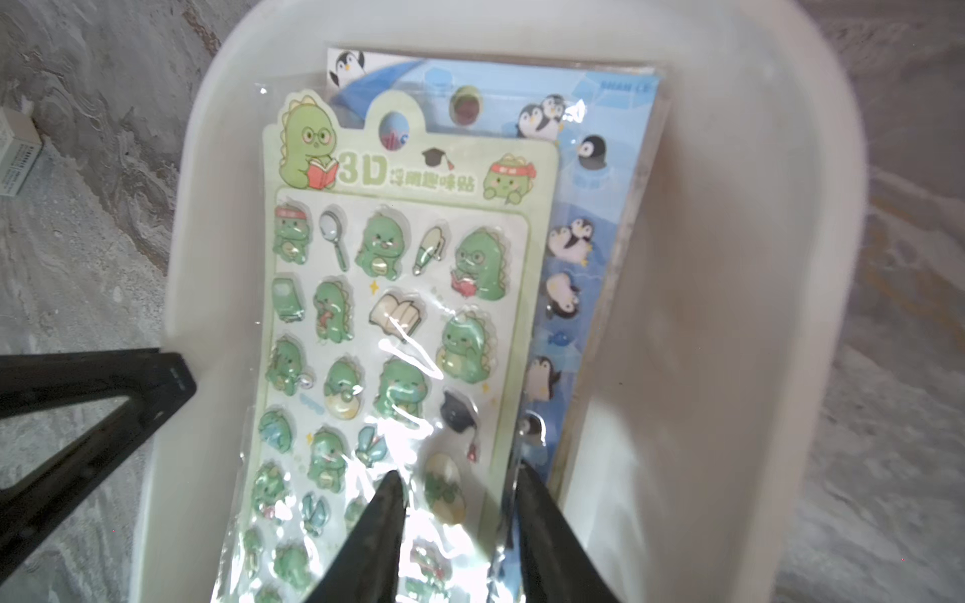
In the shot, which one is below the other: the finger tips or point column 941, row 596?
point column 941, row 596
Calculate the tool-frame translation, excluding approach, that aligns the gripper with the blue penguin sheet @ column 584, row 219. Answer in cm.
right by 2.9 cm; up by 6.6 cm
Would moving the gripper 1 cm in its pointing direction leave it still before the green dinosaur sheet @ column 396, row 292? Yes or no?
yes
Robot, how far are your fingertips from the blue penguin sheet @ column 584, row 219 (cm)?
approx. 7.6 cm
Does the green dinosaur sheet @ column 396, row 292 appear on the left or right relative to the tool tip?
left
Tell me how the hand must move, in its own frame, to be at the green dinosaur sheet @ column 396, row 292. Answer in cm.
left by 2.1 cm; up by 4.5 cm; forward by 2.6 cm
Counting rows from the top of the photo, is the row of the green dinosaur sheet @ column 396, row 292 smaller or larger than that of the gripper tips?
smaller
